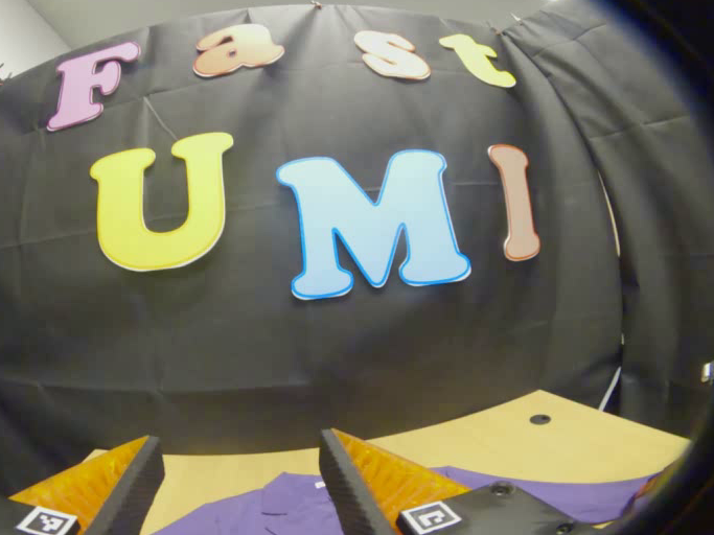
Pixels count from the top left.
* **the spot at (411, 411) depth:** 74.5 cm
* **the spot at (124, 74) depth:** 69.7 cm
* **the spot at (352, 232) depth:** 71.0 cm
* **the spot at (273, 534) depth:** 35.8 cm
